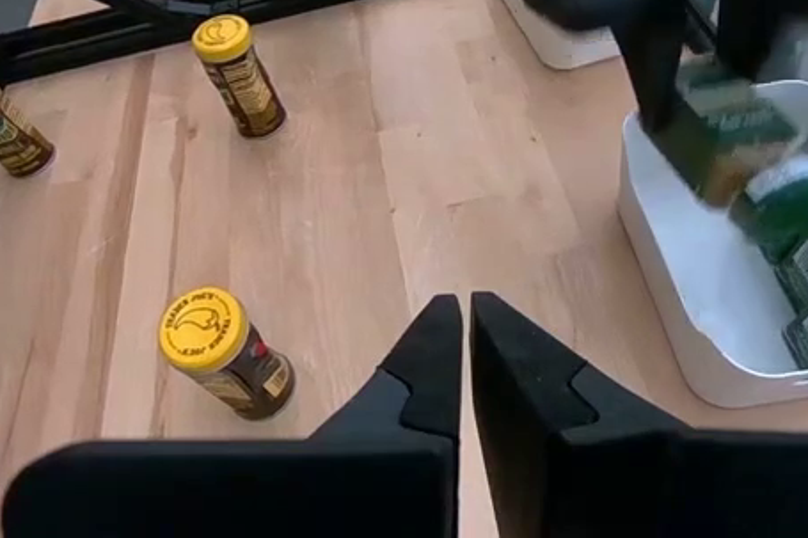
To push the yellow lid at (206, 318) off the farther of the photo's left and right edges, which side of it do I poke, right or left?
left
Which side of centre would the yellow lid appear on in a copy of this photo wrongly mirrored left-to-right twice, left or right?
left
